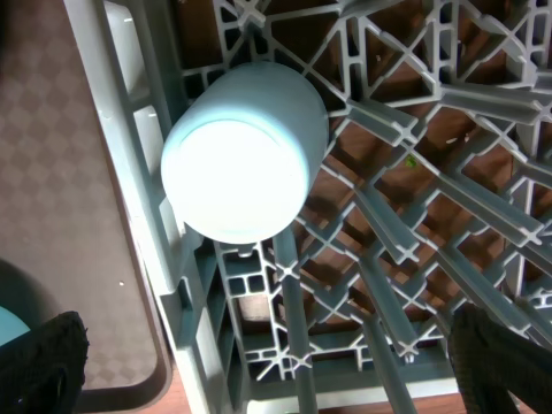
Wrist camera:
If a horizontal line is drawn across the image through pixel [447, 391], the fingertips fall above it.
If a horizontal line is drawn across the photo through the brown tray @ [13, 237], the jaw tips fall below it.
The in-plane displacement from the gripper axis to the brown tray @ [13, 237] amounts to 17.4 centimeters left and 5.8 centimeters down.
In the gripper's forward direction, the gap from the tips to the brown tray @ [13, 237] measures 15.5 centimeters.
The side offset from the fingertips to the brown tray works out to 17.4 centimeters left.
